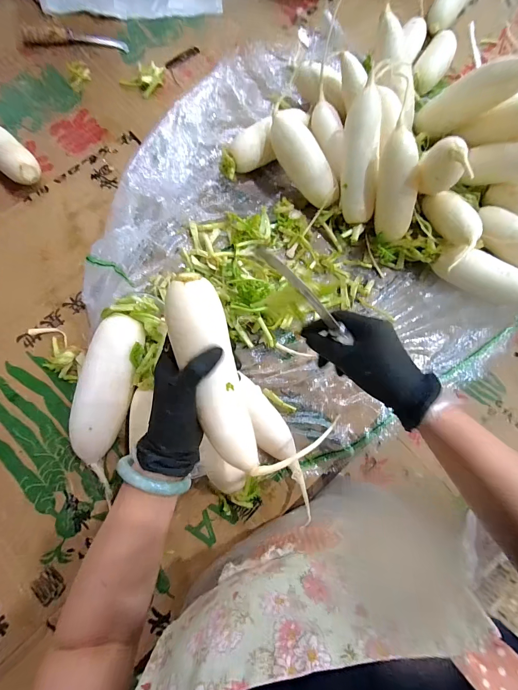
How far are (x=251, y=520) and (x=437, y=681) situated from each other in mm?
303

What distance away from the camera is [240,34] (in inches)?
25.82

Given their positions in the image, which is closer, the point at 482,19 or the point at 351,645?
the point at 351,645

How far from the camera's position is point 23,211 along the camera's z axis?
54.9 centimetres

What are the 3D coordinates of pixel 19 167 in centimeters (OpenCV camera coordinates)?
(-38.9, -28.8, 52.5)

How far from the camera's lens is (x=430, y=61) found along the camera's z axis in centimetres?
57.8

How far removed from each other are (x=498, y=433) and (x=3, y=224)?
66.38 inches

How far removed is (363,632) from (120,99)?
2.705 ft

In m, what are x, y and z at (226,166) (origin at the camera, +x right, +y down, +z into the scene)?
(-0.053, -0.289, 0.521)

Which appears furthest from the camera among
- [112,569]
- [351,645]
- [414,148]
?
[414,148]

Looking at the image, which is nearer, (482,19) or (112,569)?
(112,569)

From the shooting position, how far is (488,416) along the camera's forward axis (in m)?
1.307

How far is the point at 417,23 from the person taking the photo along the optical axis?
0.596m

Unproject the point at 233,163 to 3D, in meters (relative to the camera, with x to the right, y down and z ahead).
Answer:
(-0.041, -0.295, 0.523)

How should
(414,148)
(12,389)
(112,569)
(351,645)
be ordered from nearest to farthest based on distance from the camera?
1. (351,645)
2. (112,569)
3. (414,148)
4. (12,389)

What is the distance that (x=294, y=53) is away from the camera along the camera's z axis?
0.622 meters

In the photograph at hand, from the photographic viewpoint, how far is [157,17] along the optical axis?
0.657 m

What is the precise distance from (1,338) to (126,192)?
30.2 cm

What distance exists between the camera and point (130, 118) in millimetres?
600

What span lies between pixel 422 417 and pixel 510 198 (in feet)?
1.493

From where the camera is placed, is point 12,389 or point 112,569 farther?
point 12,389

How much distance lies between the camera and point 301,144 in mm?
495

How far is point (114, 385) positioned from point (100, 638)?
10.06 inches
